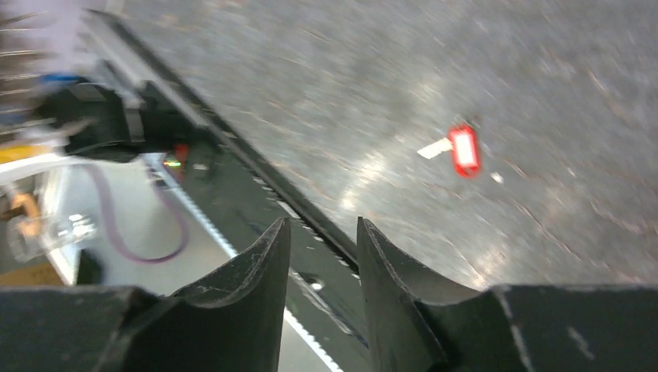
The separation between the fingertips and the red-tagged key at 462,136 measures twenty-one centimetres.
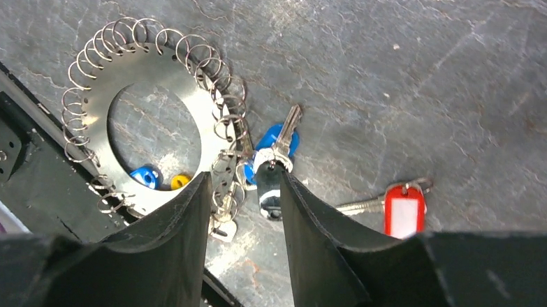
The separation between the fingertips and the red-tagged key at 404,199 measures ten centimetres.
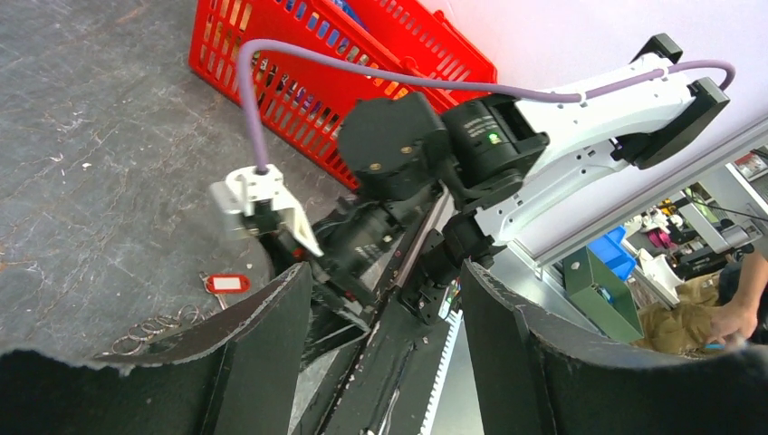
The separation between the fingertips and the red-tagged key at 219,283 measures thirty-five centimetres.
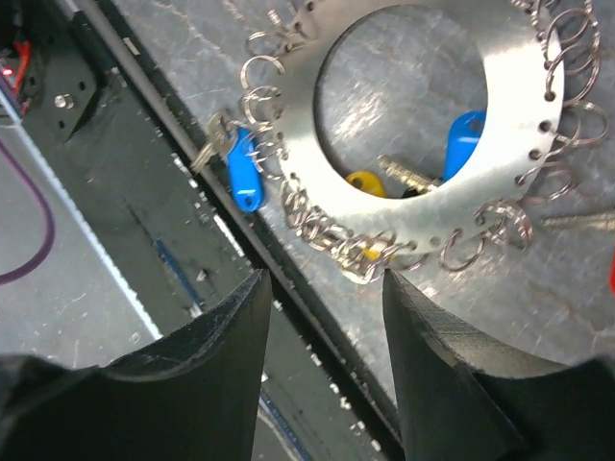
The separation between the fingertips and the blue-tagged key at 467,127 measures nine centimetres.
